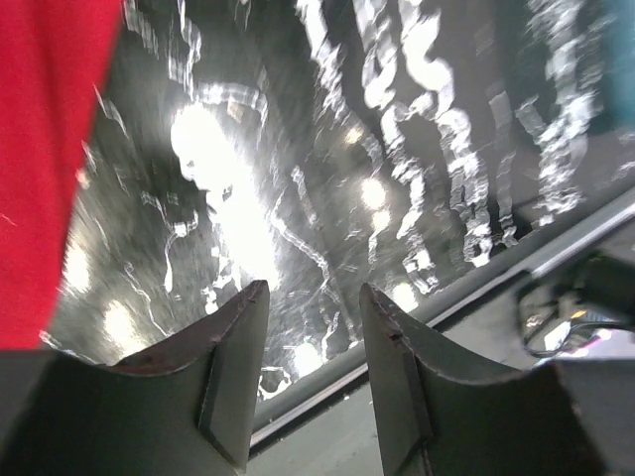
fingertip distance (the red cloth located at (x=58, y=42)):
6.7 inches
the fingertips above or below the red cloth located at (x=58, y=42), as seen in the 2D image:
below
